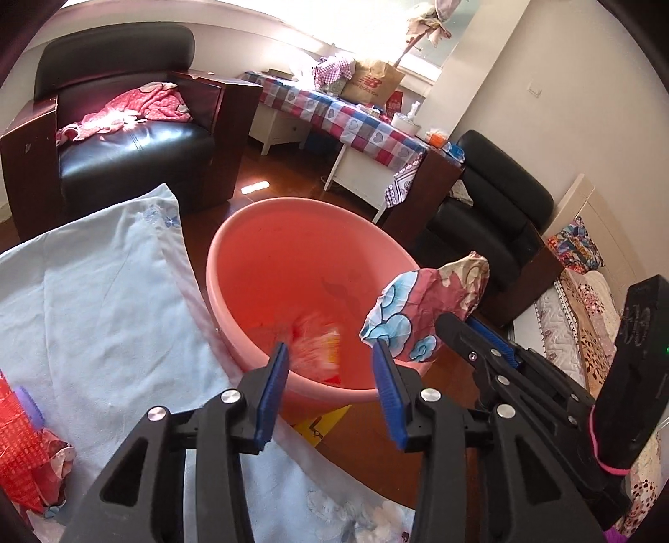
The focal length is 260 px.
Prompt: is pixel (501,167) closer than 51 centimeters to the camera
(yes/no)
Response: no

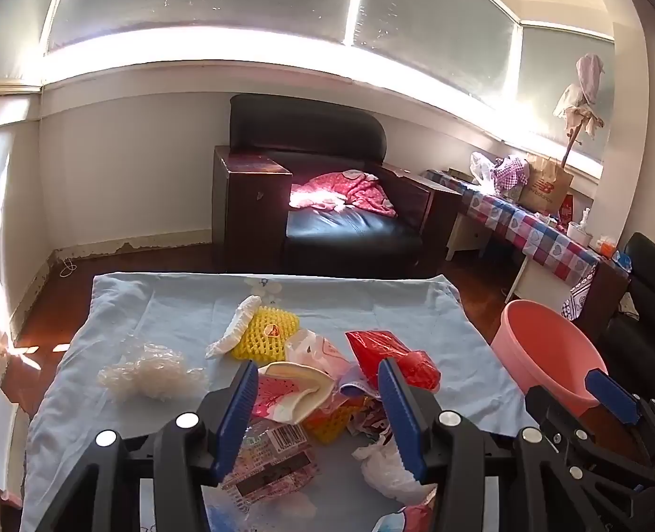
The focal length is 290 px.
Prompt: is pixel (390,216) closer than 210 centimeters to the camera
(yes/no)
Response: yes

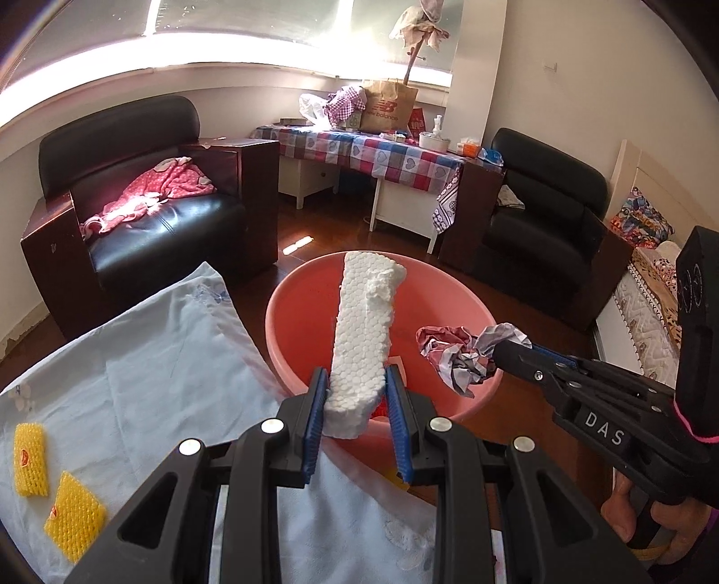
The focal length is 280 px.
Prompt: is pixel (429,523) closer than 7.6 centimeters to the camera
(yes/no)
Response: no

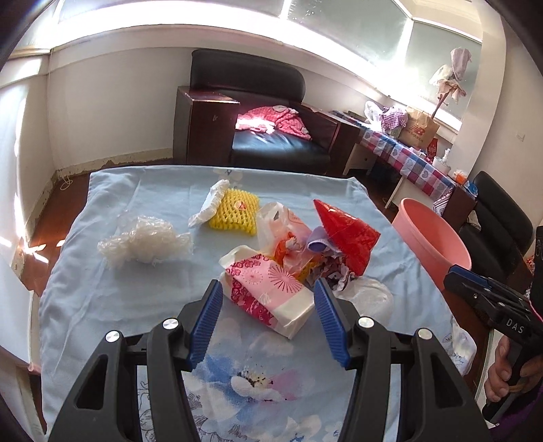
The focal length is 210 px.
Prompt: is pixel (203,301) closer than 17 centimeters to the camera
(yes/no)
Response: yes

